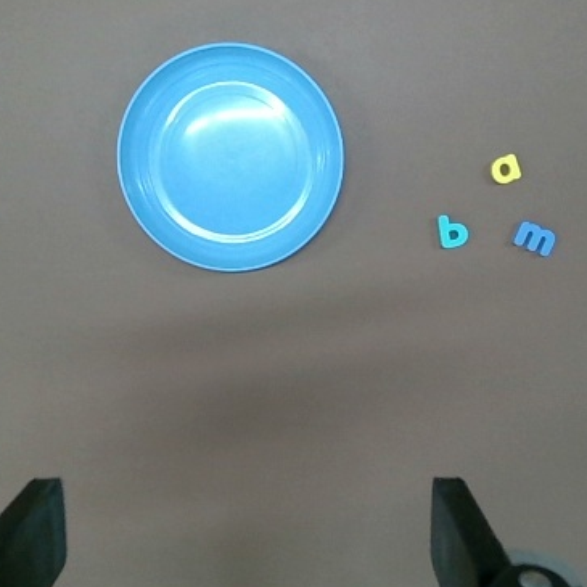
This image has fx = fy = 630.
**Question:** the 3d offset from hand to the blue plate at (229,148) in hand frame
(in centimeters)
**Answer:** 4.5 cm to the left, 12.4 cm up and 41.0 cm forward

